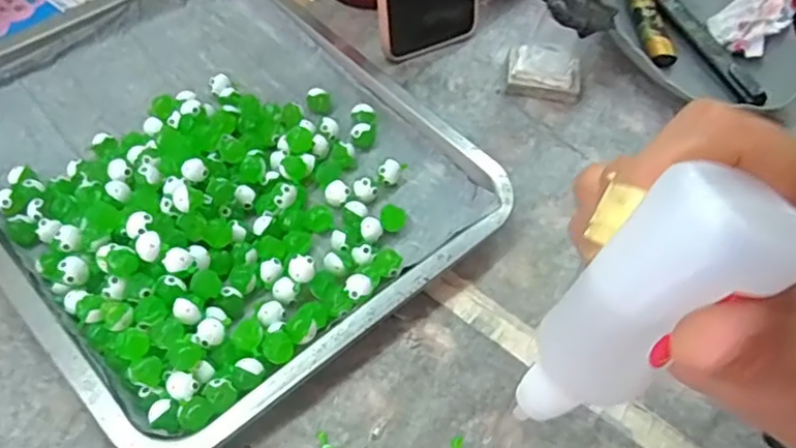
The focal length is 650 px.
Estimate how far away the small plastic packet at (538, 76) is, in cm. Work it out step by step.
Edges: (506, 73), (580, 73)
Actual size ~ 5.2 cm
Size in pixels = 580 - 506 = 74 px
Depth = focal length * actual size / size in pixels = 650 * 5.2 / 74 = 45.7 cm
